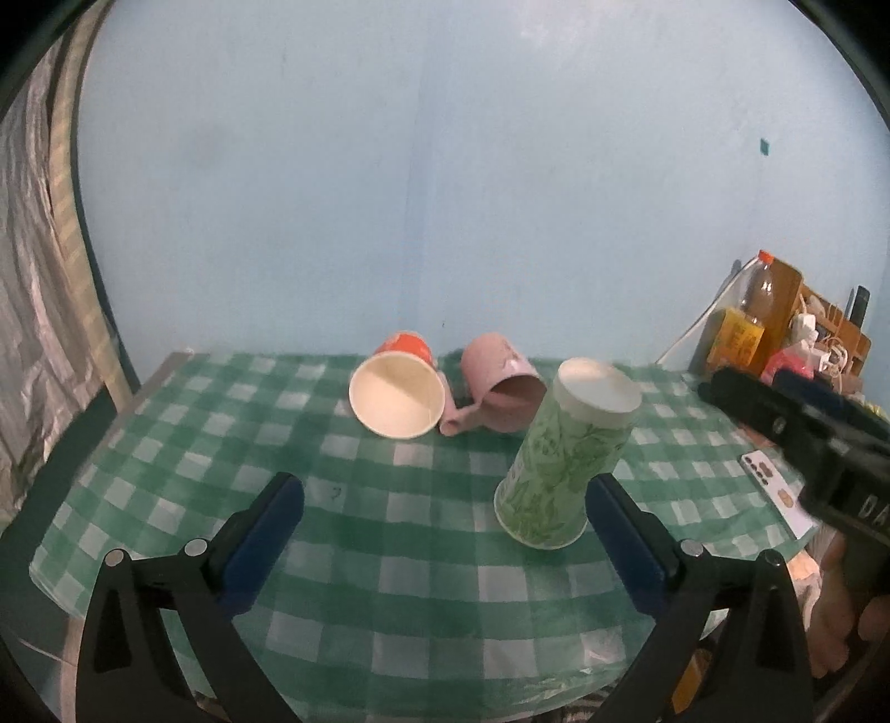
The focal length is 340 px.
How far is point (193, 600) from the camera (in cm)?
4.4
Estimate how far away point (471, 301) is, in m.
0.43
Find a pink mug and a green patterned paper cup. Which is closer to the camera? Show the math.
Pink mug: pixel (511, 372), depth ≈ 31.7 cm
Green patterned paper cup: pixel (582, 425), depth ≈ 18.6 cm
Comparison: 18.6 < 31.7
Closer to the camera: green patterned paper cup
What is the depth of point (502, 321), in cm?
44.9
